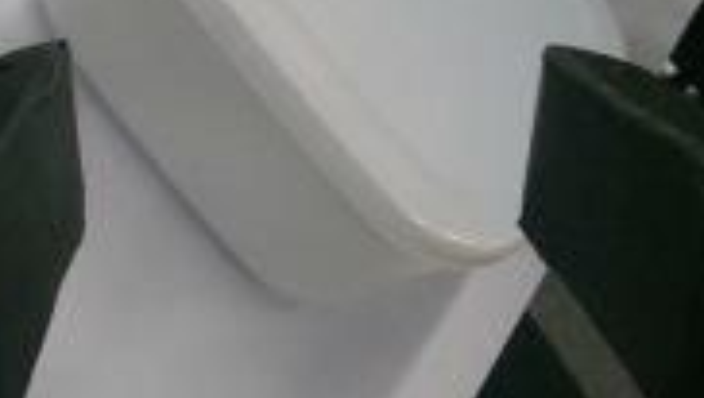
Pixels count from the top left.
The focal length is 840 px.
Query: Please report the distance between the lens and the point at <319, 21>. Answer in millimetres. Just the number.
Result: 167
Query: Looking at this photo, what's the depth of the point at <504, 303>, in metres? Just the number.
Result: 0.264
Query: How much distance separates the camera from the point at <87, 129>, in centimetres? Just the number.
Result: 19.6
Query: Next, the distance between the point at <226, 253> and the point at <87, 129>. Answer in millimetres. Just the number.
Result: 46
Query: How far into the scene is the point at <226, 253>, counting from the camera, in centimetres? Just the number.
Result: 20.9
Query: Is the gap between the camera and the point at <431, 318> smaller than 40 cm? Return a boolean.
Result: true
